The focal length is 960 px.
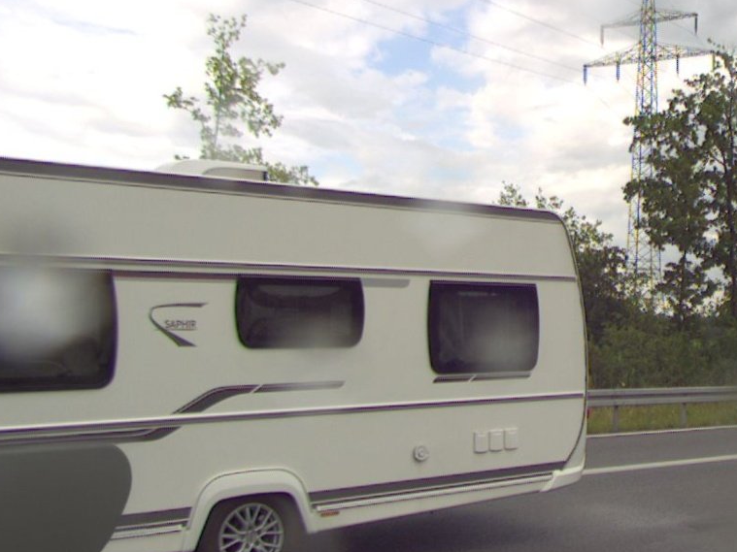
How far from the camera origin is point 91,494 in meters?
5.69

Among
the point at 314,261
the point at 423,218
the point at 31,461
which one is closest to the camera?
the point at 31,461

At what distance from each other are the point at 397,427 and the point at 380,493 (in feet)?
1.48

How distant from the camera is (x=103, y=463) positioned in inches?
227

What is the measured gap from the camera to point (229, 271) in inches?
244

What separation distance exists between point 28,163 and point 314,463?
2.35 metres

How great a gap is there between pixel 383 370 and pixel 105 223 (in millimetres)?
1969

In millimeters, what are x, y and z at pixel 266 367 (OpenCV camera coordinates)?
(-617, 559, 6259)

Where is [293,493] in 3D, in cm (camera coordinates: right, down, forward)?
(-46, 134, 625)

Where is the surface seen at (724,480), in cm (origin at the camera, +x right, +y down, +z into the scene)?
(401, 222, 1032)

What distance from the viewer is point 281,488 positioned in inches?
246

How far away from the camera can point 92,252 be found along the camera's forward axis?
5.81 meters

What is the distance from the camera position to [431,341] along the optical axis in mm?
6878

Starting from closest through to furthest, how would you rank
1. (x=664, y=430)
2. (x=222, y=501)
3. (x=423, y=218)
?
(x=222, y=501)
(x=423, y=218)
(x=664, y=430)

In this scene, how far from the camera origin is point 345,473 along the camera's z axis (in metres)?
6.42

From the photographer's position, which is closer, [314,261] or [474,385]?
[314,261]

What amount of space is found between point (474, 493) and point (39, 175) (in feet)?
11.3

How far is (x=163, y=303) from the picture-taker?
6.03 metres

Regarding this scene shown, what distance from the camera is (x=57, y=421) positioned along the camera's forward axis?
565 cm

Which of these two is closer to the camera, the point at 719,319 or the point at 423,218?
the point at 423,218

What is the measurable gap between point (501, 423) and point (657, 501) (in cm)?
282

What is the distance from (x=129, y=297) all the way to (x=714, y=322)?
32016 mm

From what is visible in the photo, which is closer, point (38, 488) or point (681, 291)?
point (38, 488)
